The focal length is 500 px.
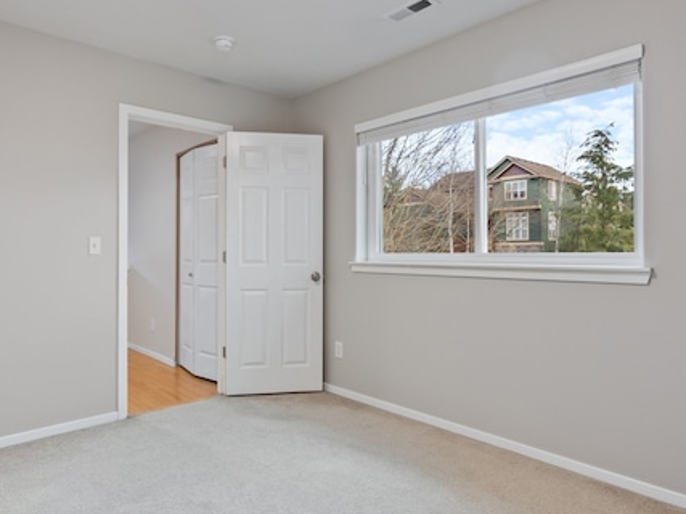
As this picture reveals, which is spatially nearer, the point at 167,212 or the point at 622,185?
the point at 622,185

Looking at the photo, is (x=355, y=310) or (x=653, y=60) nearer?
(x=653, y=60)

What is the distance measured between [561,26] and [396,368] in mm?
2175

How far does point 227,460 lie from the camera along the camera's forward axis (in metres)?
2.50

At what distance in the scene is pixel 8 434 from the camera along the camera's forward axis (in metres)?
2.57

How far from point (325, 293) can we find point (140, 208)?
259cm

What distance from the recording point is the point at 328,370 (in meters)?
3.86

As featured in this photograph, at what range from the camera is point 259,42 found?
3.02m

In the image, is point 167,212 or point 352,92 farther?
point 167,212

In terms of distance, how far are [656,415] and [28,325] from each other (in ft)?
10.5

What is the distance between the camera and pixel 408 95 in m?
3.30

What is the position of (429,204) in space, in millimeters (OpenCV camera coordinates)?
(556, -342, 3350)

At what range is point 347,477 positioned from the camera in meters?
2.36

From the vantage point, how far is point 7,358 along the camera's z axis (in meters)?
2.58

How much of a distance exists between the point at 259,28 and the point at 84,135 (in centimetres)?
125

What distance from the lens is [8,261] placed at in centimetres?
259

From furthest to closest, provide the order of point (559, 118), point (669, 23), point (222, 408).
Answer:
1. point (222, 408)
2. point (559, 118)
3. point (669, 23)

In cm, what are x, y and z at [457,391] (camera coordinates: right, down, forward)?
(67, 80, 304)

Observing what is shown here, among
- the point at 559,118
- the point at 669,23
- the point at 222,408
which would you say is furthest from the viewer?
the point at 222,408

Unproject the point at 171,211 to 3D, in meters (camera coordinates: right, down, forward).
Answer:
(-1.69, -0.45, 4.70)

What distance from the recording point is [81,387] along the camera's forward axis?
114 inches

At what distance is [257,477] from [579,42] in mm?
2612

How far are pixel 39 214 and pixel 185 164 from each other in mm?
1878
